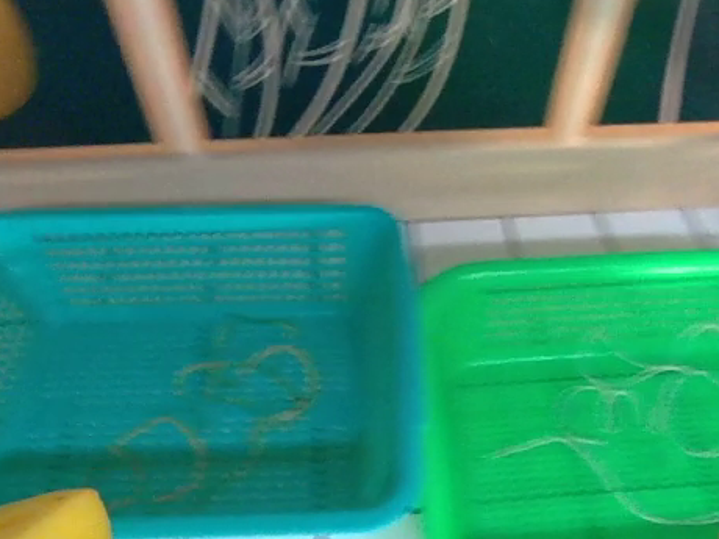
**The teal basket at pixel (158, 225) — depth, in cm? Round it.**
I'd say 51cm.

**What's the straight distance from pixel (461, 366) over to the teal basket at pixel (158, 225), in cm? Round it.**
Just about 27cm.

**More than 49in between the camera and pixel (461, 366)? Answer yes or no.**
No.

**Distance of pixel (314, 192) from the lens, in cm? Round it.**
61cm or so.

